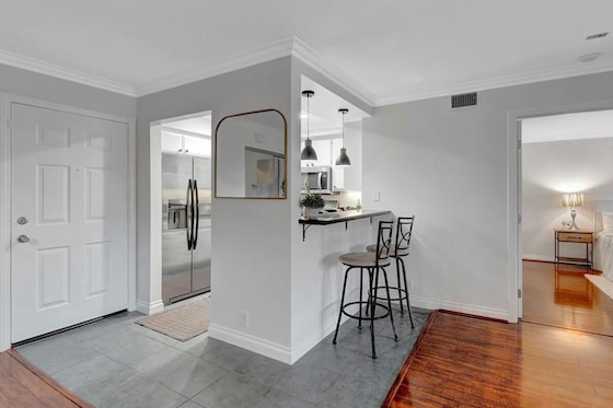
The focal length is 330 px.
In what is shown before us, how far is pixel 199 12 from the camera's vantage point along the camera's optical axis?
2.11 metres

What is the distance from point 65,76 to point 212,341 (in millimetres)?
2812

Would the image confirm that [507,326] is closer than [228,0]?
No

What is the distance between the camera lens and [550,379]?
2.25 meters

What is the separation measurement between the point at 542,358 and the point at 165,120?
403 centimetres

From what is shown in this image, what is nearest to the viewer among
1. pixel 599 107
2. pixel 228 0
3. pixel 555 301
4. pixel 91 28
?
pixel 228 0

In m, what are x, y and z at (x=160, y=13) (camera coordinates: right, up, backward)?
(-0.94, 1.24, -2.14)

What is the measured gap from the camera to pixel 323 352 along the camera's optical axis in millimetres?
2699

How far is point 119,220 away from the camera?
3.64 metres

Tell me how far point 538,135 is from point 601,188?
152cm

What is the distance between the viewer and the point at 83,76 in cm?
325

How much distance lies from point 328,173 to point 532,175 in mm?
4229

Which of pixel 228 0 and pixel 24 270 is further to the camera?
pixel 24 270

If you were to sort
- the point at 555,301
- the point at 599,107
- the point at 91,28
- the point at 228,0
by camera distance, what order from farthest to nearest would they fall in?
the point at 555,301
the point at 599,107
the point at 91,28
the point at 228,0

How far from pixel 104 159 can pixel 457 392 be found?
12.4 ft

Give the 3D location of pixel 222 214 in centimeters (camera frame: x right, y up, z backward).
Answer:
(-74, -9, -296)

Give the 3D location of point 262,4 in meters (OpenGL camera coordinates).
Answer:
(-0.27, 1.23, -2.01)

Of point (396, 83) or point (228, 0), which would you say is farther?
point (396, 83)

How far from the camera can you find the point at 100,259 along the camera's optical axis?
3.49m

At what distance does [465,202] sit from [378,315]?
1529 mm

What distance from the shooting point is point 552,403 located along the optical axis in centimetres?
201

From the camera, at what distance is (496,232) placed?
127 inches

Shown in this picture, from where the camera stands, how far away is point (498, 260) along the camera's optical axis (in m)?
3.23
